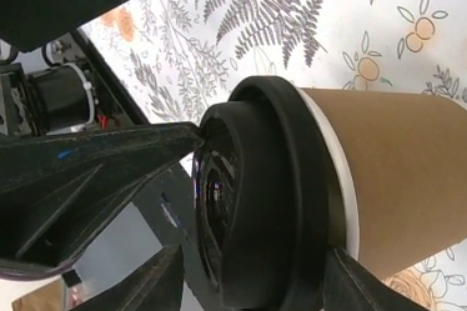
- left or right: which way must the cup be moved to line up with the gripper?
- Left.
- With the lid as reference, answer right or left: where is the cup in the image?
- Right.
